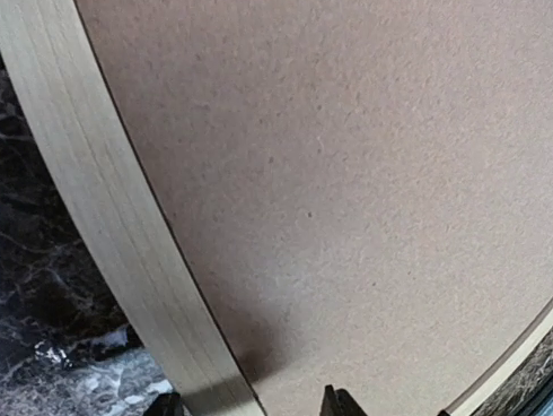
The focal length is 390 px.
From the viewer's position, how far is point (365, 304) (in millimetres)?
135

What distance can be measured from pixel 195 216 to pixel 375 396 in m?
0.110

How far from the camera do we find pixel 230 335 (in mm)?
115

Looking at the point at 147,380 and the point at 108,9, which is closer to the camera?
the point at 108,9

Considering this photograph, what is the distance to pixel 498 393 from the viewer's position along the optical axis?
0.230 m

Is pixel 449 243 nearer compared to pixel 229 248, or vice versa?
pixel 229 248

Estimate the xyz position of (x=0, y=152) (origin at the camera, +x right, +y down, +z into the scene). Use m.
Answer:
(-0.072, -0.015, 0.083)

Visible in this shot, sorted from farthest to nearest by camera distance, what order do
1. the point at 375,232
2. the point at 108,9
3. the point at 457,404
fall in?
the point at 457,404
the point at 375,232
the point at 108,9

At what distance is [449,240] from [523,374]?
19.5 centimetres

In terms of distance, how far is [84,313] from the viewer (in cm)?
10.2

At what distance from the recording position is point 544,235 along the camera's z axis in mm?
187

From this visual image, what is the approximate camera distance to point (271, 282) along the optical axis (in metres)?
0.117

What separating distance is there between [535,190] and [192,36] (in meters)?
0.182

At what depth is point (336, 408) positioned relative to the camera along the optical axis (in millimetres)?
81

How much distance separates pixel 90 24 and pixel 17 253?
2.57 inches

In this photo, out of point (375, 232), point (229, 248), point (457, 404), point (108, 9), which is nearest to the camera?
point (108, 9)

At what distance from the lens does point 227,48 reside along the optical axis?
0.099m

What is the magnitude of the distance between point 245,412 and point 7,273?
3.25 inches

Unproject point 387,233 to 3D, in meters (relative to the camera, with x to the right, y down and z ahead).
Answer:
(0.039, 0.009, 0.133)

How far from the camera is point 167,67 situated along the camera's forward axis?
9.4 cm

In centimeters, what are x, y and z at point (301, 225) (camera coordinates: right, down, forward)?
(0.8, 0.5, 11.8)

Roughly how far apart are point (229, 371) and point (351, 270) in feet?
0.173

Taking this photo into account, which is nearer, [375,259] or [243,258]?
[243,258]
